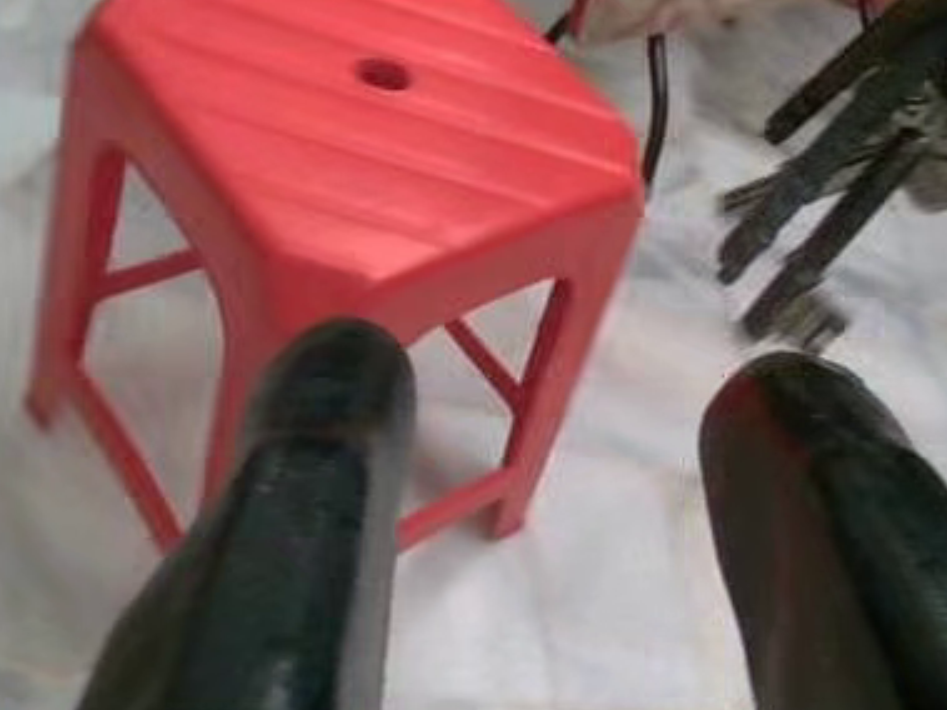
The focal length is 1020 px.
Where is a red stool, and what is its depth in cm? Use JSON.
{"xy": [353, 131], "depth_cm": 56.6}
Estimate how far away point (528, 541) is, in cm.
94.3
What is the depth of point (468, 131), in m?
0.594
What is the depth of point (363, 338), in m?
0.100
